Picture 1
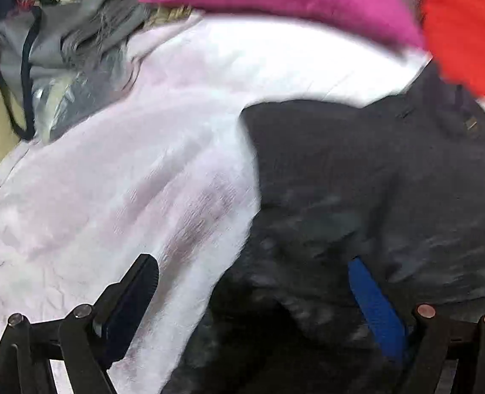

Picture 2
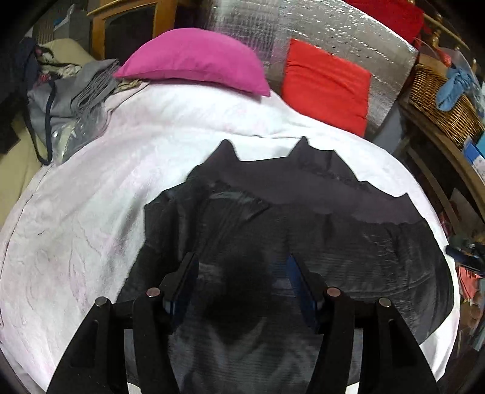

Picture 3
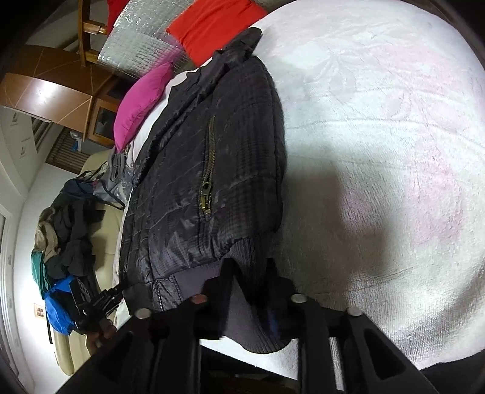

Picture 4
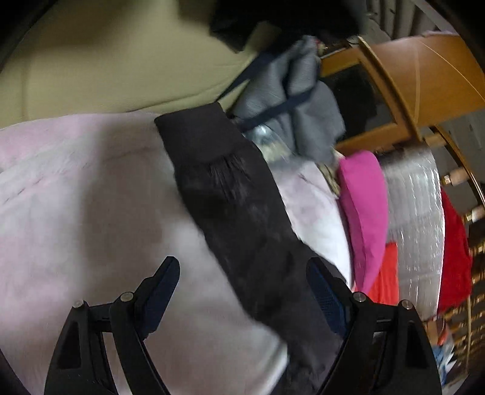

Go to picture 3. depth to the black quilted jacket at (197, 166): 19 cm.
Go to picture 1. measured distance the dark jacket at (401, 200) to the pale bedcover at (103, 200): 23 cm.
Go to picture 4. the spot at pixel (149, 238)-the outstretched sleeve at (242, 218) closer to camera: The spot at pixel (149, 238).
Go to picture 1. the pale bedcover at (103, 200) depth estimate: 21 cm.
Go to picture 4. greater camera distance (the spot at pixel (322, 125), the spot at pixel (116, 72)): The spot at pixel (322, 125).
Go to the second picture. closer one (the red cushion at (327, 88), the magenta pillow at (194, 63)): The magenta pillow.
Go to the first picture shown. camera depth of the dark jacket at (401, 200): 14 cm.
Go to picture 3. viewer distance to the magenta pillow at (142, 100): 54 cm.
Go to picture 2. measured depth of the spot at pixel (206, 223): 18 cm.
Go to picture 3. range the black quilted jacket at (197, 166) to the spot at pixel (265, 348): 18 cm.
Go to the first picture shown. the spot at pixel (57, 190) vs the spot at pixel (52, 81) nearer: The spot at pixel (57, 190).
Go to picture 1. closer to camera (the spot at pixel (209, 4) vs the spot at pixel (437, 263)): The spot at pixel (437, 263).
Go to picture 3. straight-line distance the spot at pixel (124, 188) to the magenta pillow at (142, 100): 42 cm.
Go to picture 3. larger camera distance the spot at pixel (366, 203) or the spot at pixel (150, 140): The spot at pixel (150, 140).
